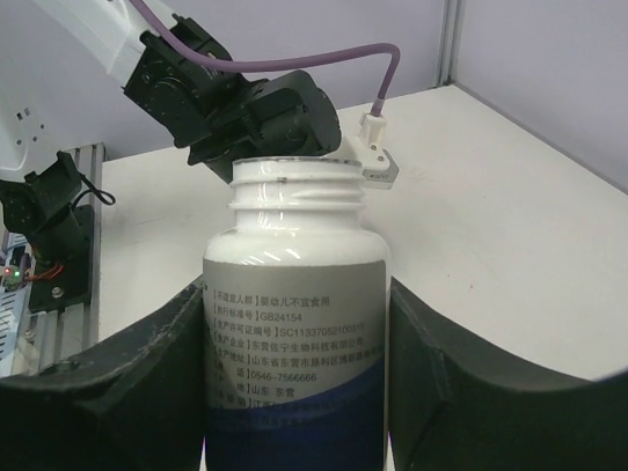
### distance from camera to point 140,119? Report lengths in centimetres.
~83.5 centimetres

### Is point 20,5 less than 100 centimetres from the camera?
Yep

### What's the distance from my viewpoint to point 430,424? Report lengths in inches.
~3.4 inches

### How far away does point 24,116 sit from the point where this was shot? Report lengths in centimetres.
~45.5 centimetres

